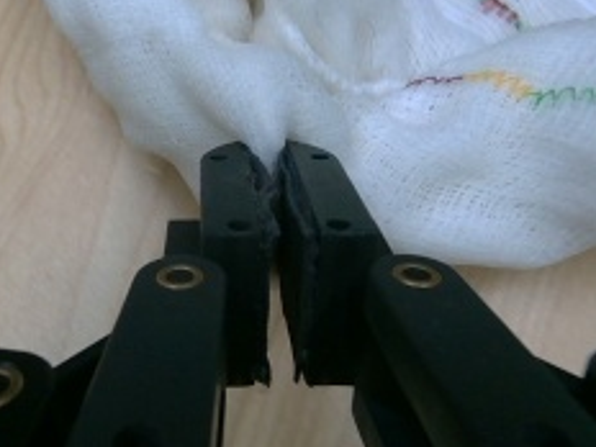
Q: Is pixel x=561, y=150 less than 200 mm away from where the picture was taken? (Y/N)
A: Y
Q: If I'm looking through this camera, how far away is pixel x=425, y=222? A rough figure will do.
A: 111 mm
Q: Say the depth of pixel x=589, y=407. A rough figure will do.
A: 68 mm
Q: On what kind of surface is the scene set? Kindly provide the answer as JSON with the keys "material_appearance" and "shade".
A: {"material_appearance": "wood grain", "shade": "light"}
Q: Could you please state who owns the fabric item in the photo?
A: The owner cannot be determined from the photo.
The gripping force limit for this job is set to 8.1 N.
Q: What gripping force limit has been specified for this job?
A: 8.1 N
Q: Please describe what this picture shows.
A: A black two-fingered gripper is positioned at a white fabric item with colored zigzag stitching, which lies on a light wood-grain surface.
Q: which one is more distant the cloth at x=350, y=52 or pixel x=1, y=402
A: The cloth at x=350, y=52
